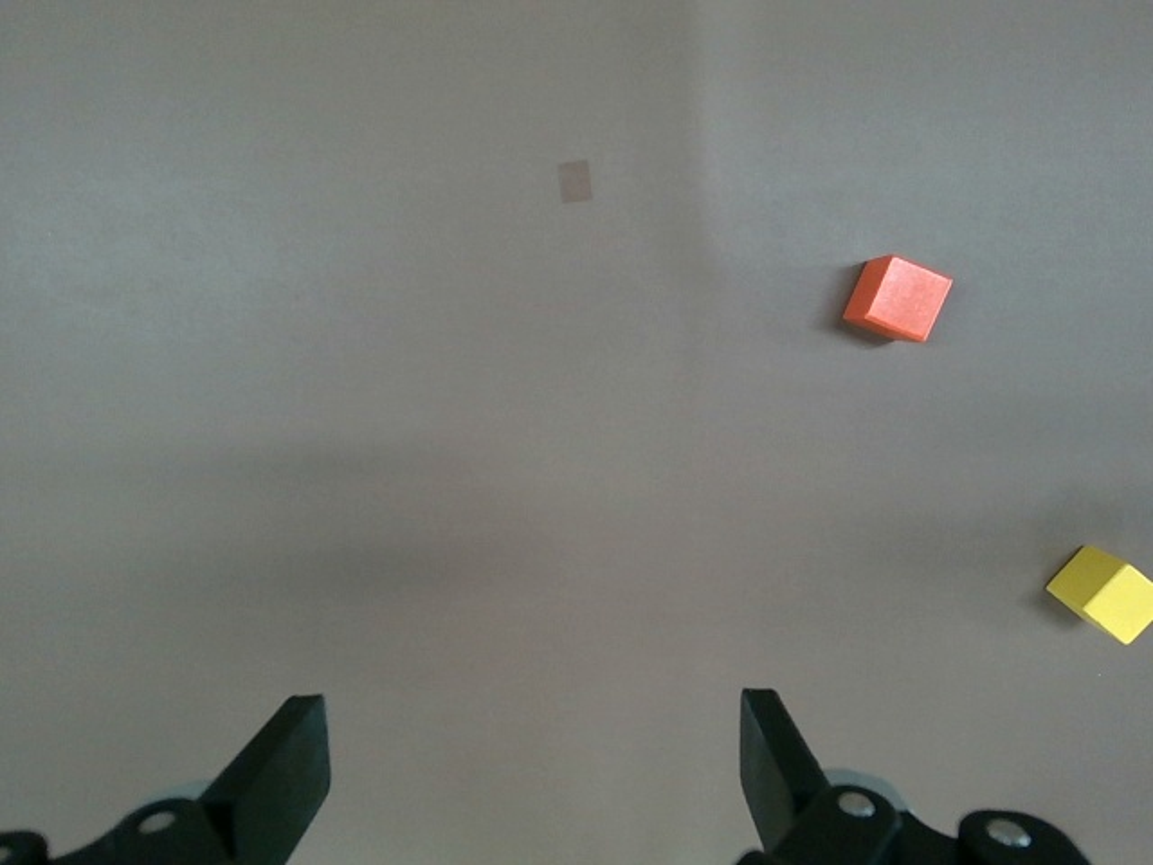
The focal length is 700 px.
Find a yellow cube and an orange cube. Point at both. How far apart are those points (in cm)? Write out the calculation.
Yellow cube: pixel (1099, 586), depth ≈ 53.8 cm
Orange cube: pixel (898, 296), depth ≈ 49.6 cm
Offset in the image plane ≈ 28.0 cm
Depth offset = 53.8 − 49.6 = 4.2 cm
Straight-line distance = √(offset in the image plane² + depth offset²) = √(28.0² + 4.2²) = 28.3 cm
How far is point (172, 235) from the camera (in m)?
0.539
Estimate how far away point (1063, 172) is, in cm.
52.5
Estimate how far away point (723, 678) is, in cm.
59.6
